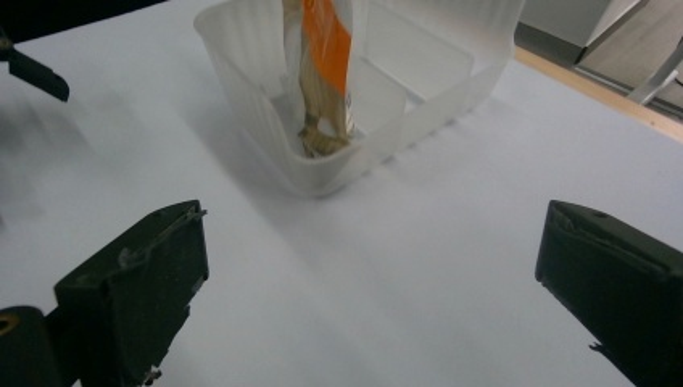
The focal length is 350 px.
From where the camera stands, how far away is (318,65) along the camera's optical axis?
19.5cm

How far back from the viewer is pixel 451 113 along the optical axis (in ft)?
0.990

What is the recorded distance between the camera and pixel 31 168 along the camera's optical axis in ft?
0.926

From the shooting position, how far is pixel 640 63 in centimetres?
148.0

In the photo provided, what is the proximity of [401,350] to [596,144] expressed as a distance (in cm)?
24.8

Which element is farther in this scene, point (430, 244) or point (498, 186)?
point (498, 186)

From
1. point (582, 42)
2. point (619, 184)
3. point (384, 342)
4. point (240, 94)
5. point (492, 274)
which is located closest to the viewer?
point (384, 342)

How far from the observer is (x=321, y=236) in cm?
24.6

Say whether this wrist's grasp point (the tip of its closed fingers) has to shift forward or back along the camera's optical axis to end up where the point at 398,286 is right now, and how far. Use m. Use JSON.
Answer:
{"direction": "forward", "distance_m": 0.112}

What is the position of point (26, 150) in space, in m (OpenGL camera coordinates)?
(-0.265, 0.036, -0.293)

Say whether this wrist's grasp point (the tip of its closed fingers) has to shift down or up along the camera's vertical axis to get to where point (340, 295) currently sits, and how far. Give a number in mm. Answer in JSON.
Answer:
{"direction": "down", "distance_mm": 58}

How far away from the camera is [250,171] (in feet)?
0.919

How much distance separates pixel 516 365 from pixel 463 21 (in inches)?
11.38

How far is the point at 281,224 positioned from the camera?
0.251 m

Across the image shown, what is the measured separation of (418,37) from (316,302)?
9.40 inches

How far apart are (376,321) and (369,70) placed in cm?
25.3

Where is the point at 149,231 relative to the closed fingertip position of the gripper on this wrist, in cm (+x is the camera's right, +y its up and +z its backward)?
(-4.9, -0.1, 4.0)

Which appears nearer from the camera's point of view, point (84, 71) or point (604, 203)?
point (604, 203)

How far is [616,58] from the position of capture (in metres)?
1.499

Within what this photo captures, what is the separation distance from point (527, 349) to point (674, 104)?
1.630 metres

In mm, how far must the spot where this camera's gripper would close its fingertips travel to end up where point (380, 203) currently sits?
151

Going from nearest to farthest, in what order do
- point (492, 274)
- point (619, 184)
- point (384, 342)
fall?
point (384, 342) → point (492, 274) → point (619, 184)

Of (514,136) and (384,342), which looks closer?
(384,342)

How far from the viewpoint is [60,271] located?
230 millimetres

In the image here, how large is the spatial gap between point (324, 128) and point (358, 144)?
0.025 metres

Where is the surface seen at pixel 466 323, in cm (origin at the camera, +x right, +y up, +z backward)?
(7.6, -7.9, -21.1)

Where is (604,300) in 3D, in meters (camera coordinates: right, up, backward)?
(0.052, -0.021, -0.069)
